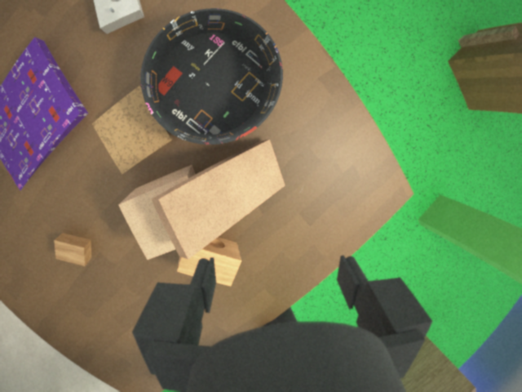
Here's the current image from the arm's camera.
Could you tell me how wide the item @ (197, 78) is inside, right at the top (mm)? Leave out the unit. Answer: 155
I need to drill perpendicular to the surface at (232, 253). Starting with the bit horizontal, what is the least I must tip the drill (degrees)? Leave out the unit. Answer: 0
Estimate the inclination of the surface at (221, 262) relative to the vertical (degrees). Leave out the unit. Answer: 90
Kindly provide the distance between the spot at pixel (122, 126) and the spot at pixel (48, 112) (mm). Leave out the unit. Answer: 119
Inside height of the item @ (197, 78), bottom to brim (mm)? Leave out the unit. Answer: 63
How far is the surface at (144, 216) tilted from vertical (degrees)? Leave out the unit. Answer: 90
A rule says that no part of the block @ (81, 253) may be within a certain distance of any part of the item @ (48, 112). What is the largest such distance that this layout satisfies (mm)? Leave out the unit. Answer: 103
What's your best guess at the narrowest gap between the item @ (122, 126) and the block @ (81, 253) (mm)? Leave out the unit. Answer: 121
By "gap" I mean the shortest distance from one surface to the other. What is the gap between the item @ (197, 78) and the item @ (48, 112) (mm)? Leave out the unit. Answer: 102
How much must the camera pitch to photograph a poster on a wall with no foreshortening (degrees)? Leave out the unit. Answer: 71
